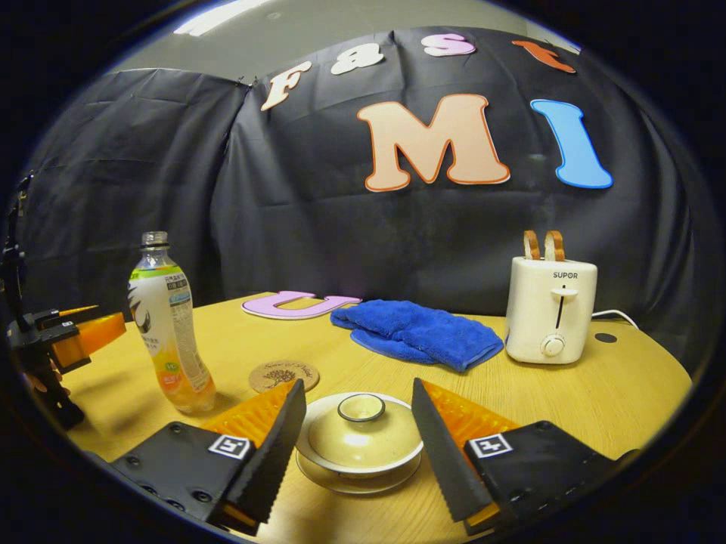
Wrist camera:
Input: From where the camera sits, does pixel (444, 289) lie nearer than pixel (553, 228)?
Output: No.
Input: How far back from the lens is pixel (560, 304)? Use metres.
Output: Approx. 0.259 m.
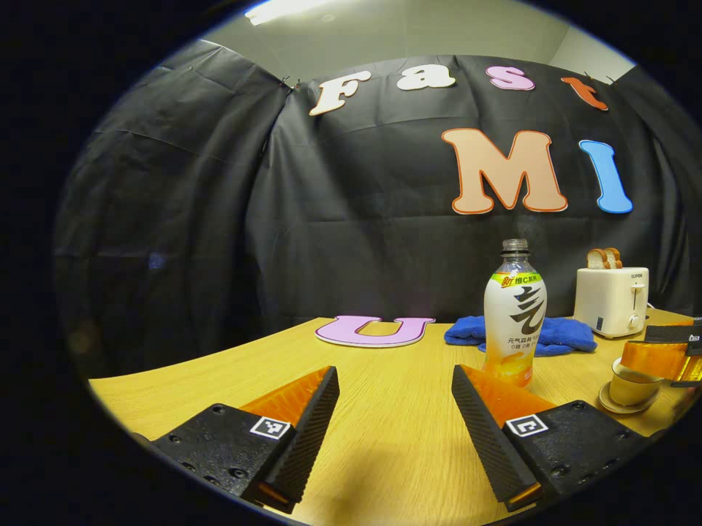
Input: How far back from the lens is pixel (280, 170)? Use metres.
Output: Approx. 0.894 m.
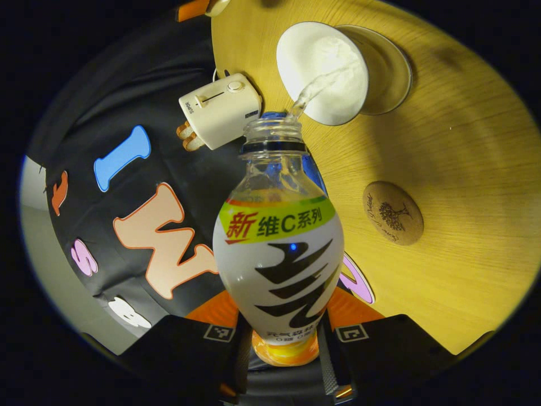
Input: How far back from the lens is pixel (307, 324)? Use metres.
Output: Approx. 0.073 m.
